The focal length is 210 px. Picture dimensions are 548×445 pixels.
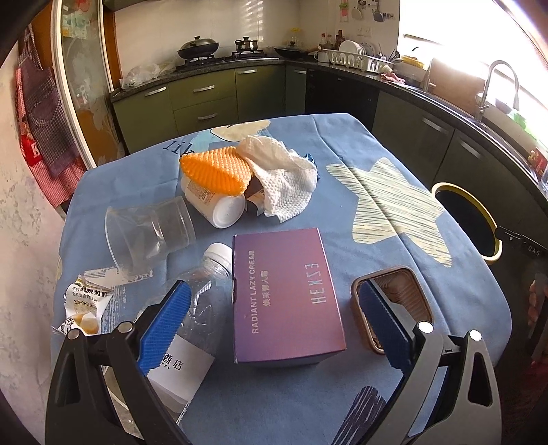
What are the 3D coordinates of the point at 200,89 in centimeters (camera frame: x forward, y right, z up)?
(113.6, -47.7, 91.5)

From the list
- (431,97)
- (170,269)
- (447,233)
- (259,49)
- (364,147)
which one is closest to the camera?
(170,269)

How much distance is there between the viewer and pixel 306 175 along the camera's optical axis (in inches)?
9.90

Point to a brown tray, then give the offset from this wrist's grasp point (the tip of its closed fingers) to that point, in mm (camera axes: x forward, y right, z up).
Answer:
(409, 289), offset (26, 126, -23)

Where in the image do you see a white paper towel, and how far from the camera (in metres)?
[284, 181], 0.234 metres

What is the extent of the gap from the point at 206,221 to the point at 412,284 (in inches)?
8.96

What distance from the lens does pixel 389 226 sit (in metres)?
0.229

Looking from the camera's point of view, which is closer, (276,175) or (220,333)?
(220,333)

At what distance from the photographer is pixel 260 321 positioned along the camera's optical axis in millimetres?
94

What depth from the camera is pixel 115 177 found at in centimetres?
30.0

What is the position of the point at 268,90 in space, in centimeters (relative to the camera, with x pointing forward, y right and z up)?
(133.9, -2.6, 100.9)

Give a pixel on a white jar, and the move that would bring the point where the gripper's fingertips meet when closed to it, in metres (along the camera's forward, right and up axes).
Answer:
[216,205], offset (0.070, -0.054, 0.054)

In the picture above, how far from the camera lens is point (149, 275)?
0.191 metres

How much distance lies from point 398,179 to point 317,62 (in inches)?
53.71

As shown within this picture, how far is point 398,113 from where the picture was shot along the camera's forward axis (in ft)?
2.255

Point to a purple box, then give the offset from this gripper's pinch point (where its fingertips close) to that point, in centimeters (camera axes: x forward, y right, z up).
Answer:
(284,298), offset (-2.9, 0.7, -0.2)

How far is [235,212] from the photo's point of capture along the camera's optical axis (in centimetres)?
22.7

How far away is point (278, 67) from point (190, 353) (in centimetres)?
167.0

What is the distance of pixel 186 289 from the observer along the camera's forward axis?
0.103m

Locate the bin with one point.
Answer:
(469, 219)

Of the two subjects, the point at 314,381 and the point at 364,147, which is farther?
the point at 364,147

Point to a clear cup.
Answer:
(147, 236)

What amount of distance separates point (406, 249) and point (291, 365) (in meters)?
0.180
